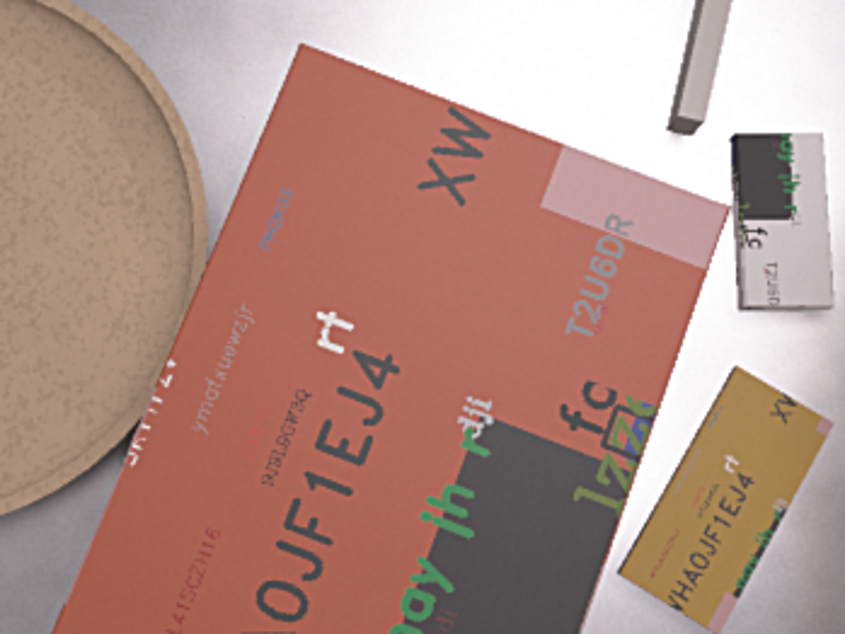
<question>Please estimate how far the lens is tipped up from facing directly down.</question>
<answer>~9 deg</answer>
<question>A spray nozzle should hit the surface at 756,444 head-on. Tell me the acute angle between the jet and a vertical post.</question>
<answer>~0 deg</answer>
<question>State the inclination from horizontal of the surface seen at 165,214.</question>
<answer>~20 deg</answer>
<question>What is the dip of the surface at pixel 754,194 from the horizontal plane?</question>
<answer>~1 deg</answer>
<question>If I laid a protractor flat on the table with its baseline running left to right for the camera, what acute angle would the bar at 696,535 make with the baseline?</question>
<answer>~59 deg</answer>
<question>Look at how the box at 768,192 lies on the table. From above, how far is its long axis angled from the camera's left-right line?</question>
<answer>~89 deg</answer>
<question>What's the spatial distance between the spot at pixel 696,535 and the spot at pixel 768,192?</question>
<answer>~0.10 meters</answer>
